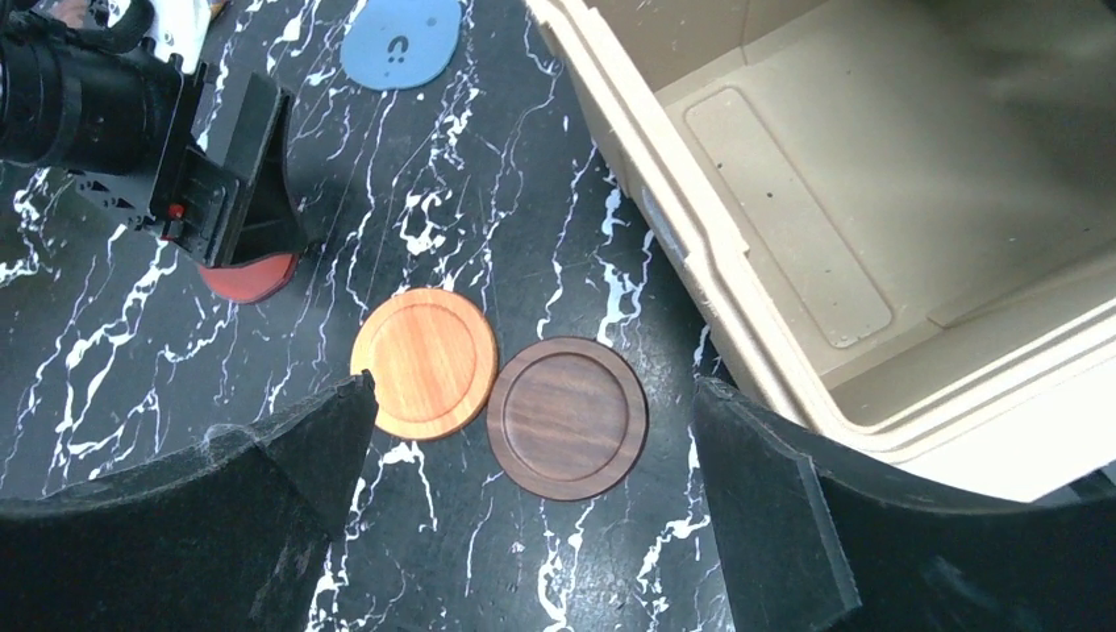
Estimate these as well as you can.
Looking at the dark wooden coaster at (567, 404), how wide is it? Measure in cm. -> 8.8 centimetres
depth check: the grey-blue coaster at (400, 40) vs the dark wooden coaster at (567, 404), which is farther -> The grey-blue coaster
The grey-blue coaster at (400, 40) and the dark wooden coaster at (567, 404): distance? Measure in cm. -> 27.6 centimetres
